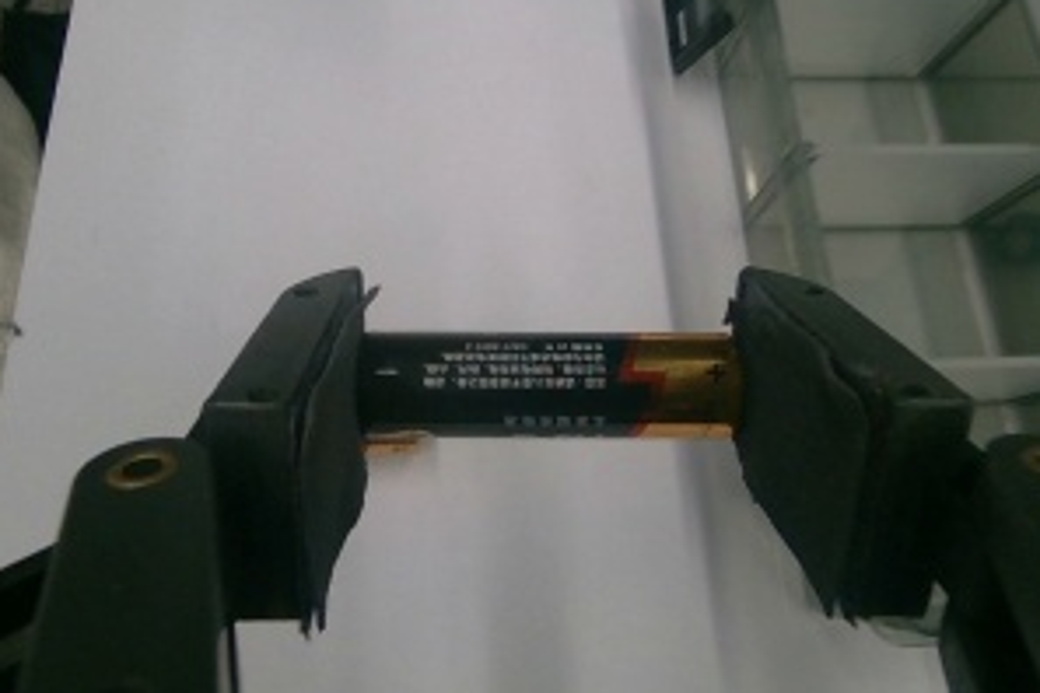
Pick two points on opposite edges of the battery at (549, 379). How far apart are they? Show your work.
True size ≈ 1.2 cm
Edge pixels: (549, 334), (549, 435)
Size in the image = 435 − 334 = 101 px
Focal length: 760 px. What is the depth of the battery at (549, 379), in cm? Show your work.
Depth = focal length × true size / size in the image = 760 × 1.2 / 101 = 9.0 cm
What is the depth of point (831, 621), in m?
0.174
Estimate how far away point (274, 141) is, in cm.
20.8
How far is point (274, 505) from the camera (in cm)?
6.7
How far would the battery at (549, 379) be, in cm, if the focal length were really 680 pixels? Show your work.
Depth = focal length × true size / size in the image = 680 × 1.2 / 101 = 8.1 cm
